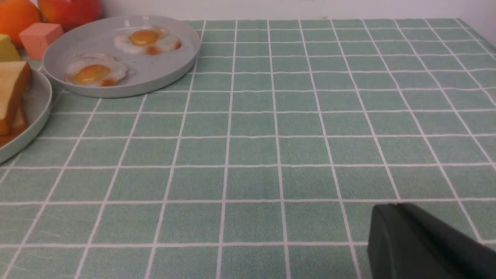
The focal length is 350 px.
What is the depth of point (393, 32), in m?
0.505
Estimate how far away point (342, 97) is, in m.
0.389
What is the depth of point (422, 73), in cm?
42.4
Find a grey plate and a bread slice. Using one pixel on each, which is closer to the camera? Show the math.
Grey plate: at (155, 70), depth ≈ 42.8 cm
Bread slice: at (16, 73), depth ≈ 36.5 cm
Depths: 36.5 < 42.8
Closer: bread slice
